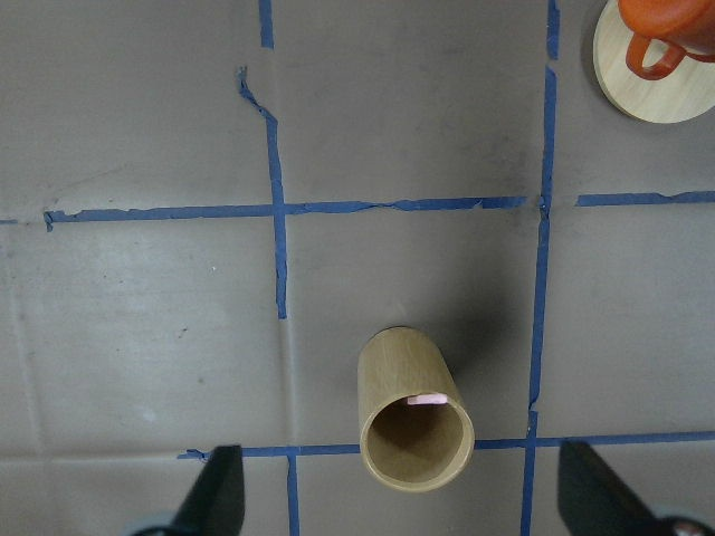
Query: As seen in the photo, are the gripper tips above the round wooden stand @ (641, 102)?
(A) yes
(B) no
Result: B
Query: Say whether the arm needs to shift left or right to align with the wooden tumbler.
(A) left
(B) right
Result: B
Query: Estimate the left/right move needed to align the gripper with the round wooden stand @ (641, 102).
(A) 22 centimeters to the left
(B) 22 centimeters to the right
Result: B
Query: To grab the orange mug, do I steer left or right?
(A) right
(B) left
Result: A
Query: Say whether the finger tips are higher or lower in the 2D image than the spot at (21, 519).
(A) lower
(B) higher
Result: B
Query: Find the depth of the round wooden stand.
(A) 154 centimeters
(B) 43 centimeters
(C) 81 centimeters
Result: B
